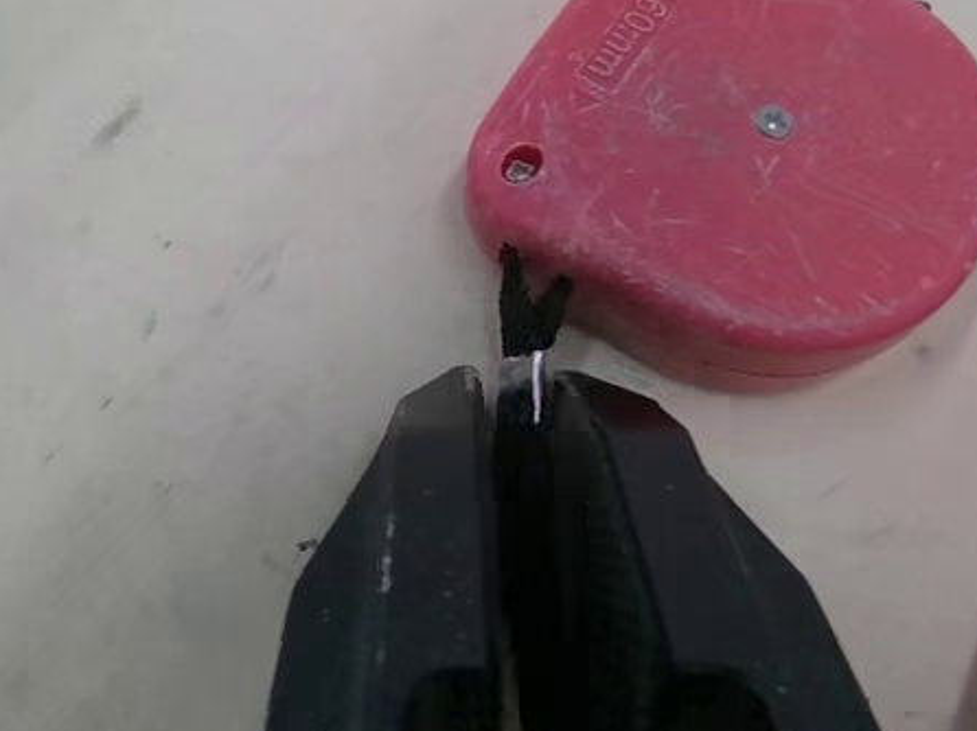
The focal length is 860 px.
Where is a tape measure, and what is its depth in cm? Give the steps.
Pixel: (756, 219)
Opposite edges: (544, 33), (957, 290)
Size in the image = sqrt((957 - 544)^2 + (290 - 33)^2) = 486 px
Real size: about 5.5 cm
Distance from the camera = focal length * real size / size in the image = 860 * 5.5 / 486 = 9.7 cm
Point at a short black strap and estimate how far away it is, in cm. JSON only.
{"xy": [526, 311], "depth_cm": 9.9}
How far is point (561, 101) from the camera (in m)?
0.10
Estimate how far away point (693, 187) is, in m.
0.10
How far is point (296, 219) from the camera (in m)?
0.11
